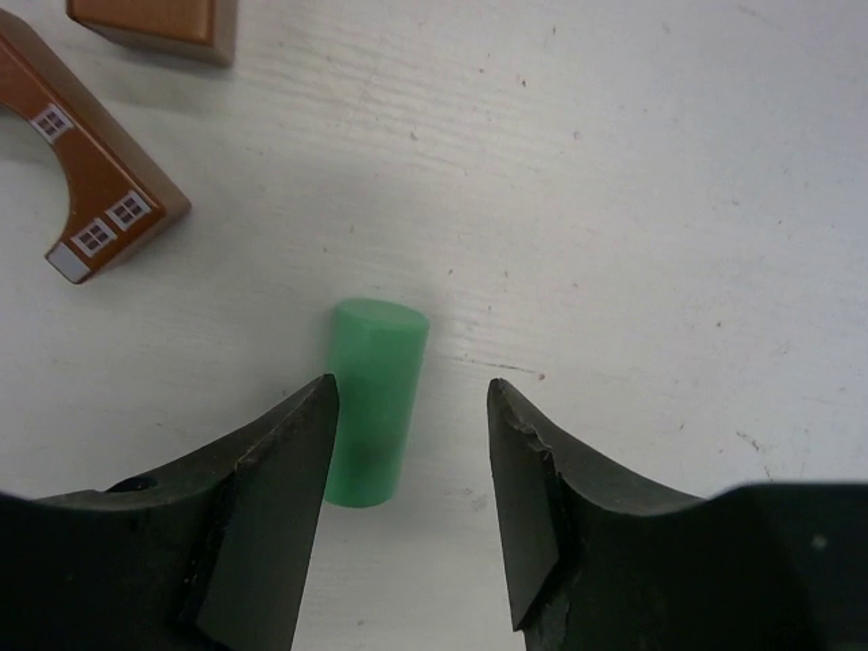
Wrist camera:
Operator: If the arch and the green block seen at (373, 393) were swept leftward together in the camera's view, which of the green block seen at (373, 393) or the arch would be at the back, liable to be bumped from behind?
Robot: the green block
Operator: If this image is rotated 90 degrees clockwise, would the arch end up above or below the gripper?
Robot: above
